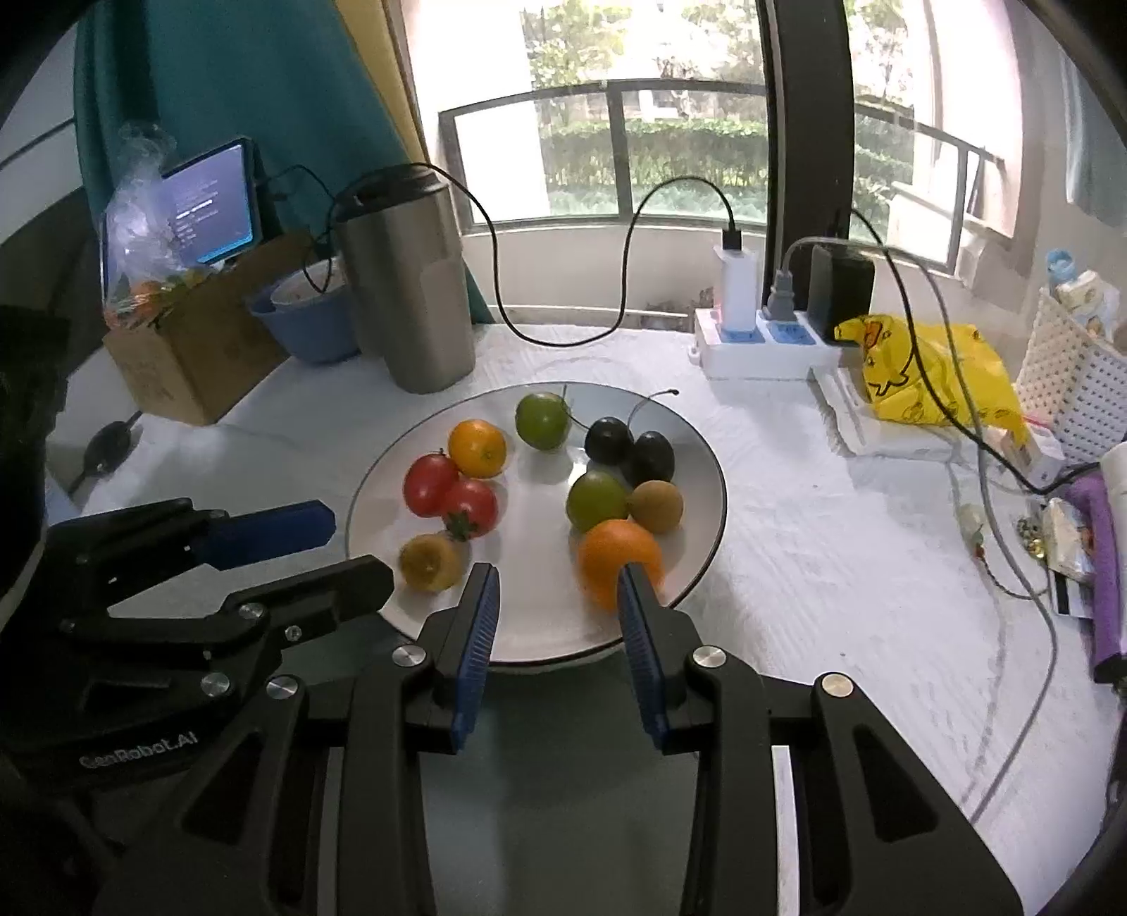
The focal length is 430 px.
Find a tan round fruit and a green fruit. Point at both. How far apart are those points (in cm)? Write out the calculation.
Tan round fruit: at (655, 504), depth ~ 18.5 cm
Green fruit: at (596, 497), depth ~ 18.7 cm
Offset across the image ~ 2.6 cm
Depth offset = 18.7 - 18.5 = 0.2 cm
Total distance = sqrt(offset across the image**2 + depth offset**2) = sqrt(2.6**2 + 0.2**2) = 2.6 cm
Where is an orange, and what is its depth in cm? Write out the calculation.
Pixel: (616, 542)
Edges: (580, 582), (655, 540)
Span in the image = sqrt((655 - 580)**2 + (582 - 540)**2) = 86 px
Real span ~ 3.3 cm
Depth = focal length * real span / span in the image = 430 * 3.3 / 86 = 16.5 cm
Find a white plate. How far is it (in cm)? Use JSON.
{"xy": [549, 624], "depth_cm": 16.7}
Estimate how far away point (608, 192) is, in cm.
157.6
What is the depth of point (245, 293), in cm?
35.0
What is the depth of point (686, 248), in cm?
155.7
